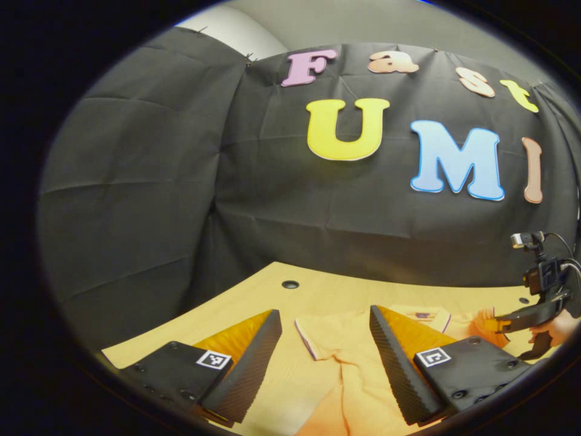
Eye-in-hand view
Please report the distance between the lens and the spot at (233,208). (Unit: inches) 36.4 in
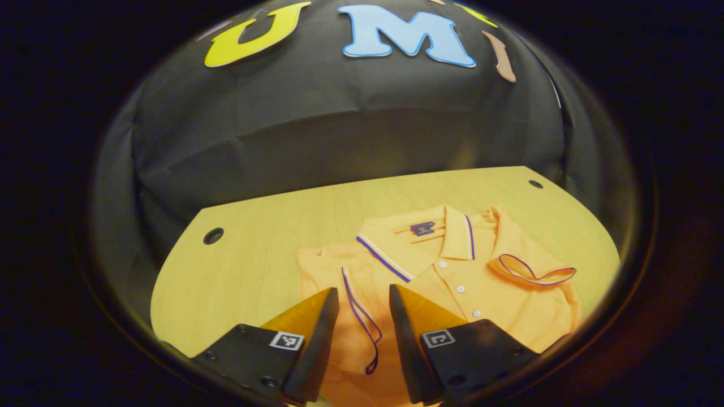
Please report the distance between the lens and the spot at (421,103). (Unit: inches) 13.3 in
